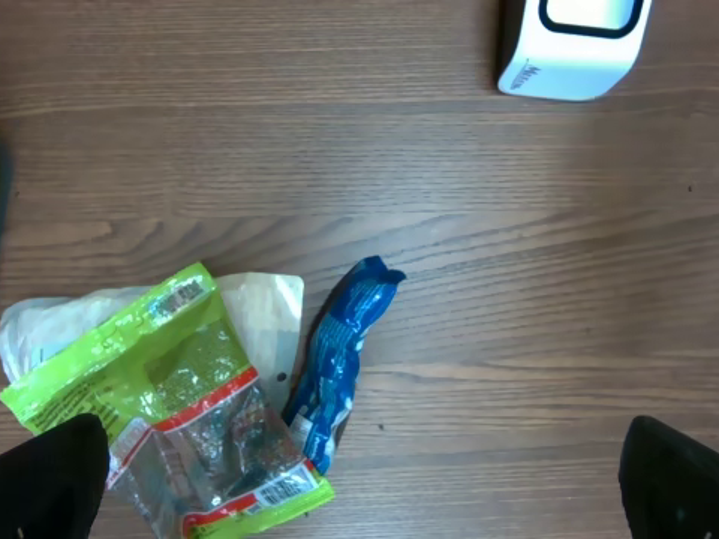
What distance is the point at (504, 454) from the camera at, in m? 0.396 meters
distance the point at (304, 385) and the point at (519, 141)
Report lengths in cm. 26.0 centimeters
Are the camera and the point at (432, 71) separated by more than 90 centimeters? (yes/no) no
